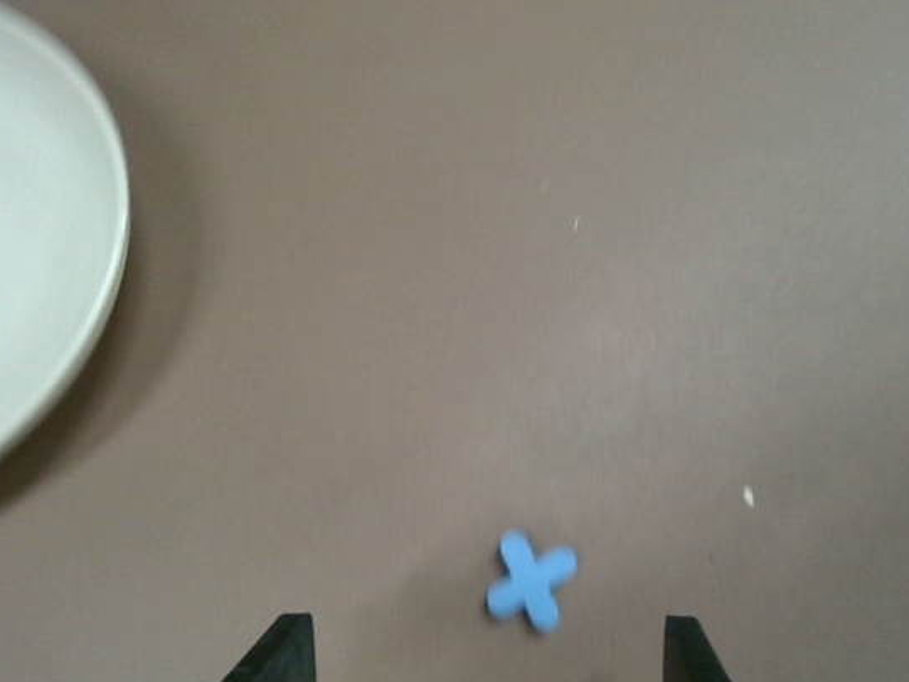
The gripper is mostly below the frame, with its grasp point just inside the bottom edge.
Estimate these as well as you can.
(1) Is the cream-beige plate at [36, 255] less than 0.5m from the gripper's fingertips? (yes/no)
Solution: Yes
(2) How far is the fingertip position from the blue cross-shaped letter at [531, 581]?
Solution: 1.4in
